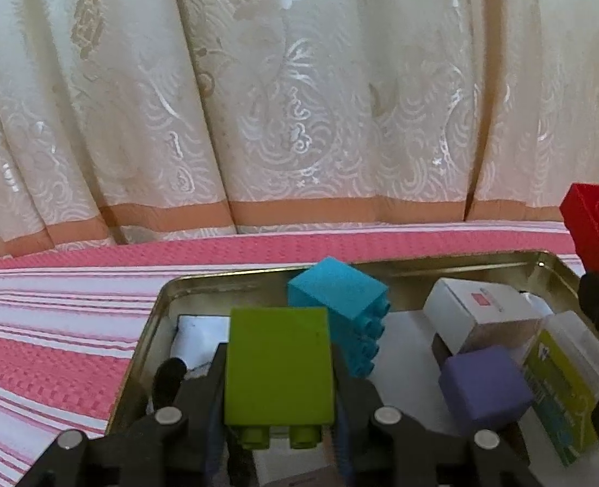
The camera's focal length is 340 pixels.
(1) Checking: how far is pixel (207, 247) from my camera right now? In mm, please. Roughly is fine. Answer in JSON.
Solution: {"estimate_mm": 335}
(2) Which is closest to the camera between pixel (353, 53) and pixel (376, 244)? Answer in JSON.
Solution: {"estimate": "pixel (353, 53)"}
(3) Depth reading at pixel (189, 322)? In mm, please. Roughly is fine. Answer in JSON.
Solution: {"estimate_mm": 211}
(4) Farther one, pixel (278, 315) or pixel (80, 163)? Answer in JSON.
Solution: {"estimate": "pixel (80, 163)"}
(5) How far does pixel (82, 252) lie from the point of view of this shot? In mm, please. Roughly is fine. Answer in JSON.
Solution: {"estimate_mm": 342}
